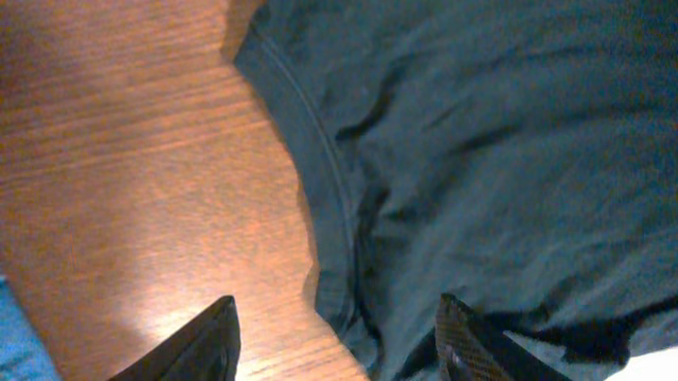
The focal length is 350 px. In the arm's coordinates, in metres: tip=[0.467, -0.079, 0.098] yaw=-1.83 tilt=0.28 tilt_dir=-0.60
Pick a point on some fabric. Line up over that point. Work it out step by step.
Fabric: pixel (17, 332)
Going straight down, the gripper lands at: (320, 215)
Gap right in the picture ≈ -0.160 m
Gap up in the picture ≈ -0.058 m
Picture right, in the arm's axes = (cos(yaw), sin(yaw)) = (cos(-1.83), sin(-1.83)) = (-0.256, -0.967)
Picture up, in the arm's axes = (-sin(yaw), cos(yaw)) = (0.967, -0.256)
Move = gap right × picture right + gap up × picture up = -0.160 × (-0.256, -0.967) + (-0.058) × (0.967, -0.256) = (-0.015, 0.170) m
New position = tip + move = (0.467, -0.079) + (-0.015, 0.170) = (0.452, 0.091) m
Length of the move = √((-0.015)² + 0.170²) = 0.171 m
Lined up to begin with (within 0.02 m)? 0.171 ≥ 0.02, so no
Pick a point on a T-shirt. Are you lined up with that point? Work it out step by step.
T-shirt: pixel (474, 114)
Going straight down, the gripper lands at: (320, 215)
Gap right in the picture ≈ 0.087 m
Gap up in the picture ≈ 0.057 m
Picture right, in the arm's axes = (cos(yaw), sin(yaw)) = (cos(-1.83), sin(-1.83)) = (-0.256, -0.967)
Picture up, in the arm's axes = (-sin(yaw), cos(yaw)) = (0.967, -0.256)
Move = gap right × picture right + gap up × picture up = 0.087 × (-0.256, -0.967) + 0.057 × (0.967, -0.256) = (0.033, -0.099) m
New position = tip + move = (0.467, -0.079) + (0.033, -0.099) = (0.500, -0.178) m
Length of the move = √(0.033² + (-0.099)²) = 0.104 m
Lined up (within 0.02 m)? 0.104 ≥ 0.02, so no
